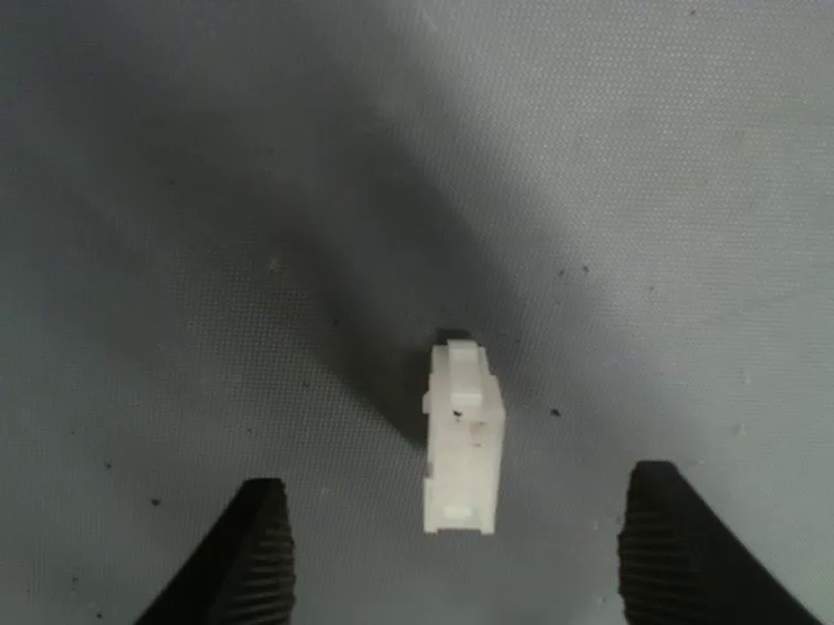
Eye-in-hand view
> I'm curious how wide the white terminal is. Give it in mm.
12
> Range to the white terminal? Give it in mm.
129
> I'm curious how long the white terminal is. Give it in mm.
33
